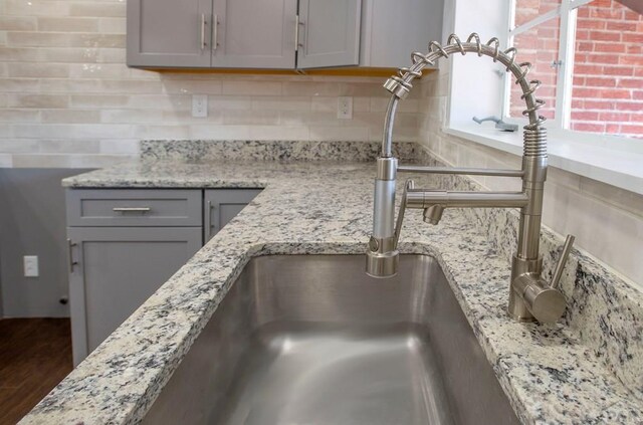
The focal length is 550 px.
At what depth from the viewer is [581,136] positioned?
1.14 m

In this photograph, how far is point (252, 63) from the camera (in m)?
2.40

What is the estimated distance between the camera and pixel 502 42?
1.81m

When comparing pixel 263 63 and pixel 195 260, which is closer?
pixel 195 260

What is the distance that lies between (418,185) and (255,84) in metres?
1.19

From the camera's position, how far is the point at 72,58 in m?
2.70

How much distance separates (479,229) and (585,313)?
0.58 meters

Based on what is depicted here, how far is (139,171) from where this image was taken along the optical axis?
7.63ft

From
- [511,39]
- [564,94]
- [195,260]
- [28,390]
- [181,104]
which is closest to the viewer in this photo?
[195,260]

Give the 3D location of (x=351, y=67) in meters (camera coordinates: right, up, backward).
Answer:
(0.12, 0.59, -2.25)

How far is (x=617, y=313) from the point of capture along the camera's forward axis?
0.62m

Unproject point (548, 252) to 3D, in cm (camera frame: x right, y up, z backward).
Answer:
(34, -6, -83)

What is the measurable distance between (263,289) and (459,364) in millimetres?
455

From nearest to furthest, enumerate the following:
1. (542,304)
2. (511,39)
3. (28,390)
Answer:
1. (542,304)
2. (511,39)
3. (28,390)

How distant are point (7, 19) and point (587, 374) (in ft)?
9.67

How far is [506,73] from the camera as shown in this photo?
1808mm

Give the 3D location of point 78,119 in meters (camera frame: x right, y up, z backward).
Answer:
(-1.21, 0.47, -2.75)

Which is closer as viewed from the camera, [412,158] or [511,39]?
[511,39]

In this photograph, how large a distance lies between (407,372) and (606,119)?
66cm

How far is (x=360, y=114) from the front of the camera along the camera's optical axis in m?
2.80

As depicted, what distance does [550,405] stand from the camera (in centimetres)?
55

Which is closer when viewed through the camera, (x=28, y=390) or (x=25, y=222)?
(x=28, y=390)

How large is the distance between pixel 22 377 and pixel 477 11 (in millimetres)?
2261
